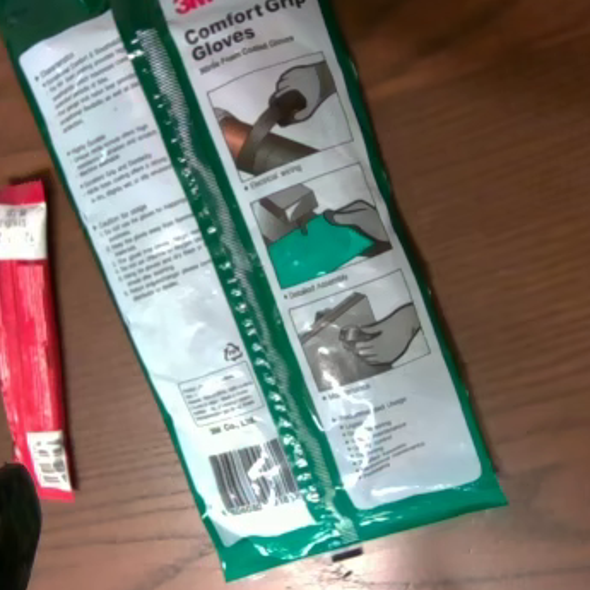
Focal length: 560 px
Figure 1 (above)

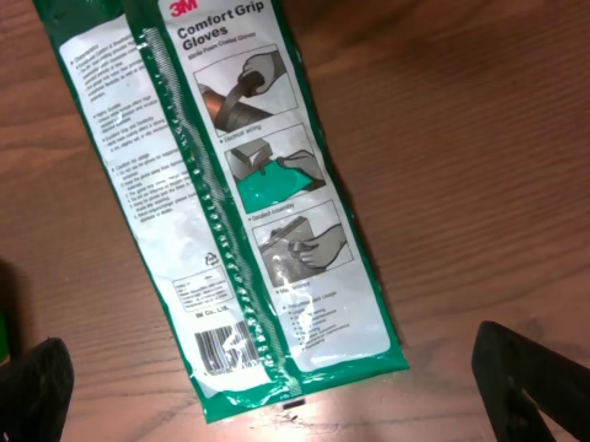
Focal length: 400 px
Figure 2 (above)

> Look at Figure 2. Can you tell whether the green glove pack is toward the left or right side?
left
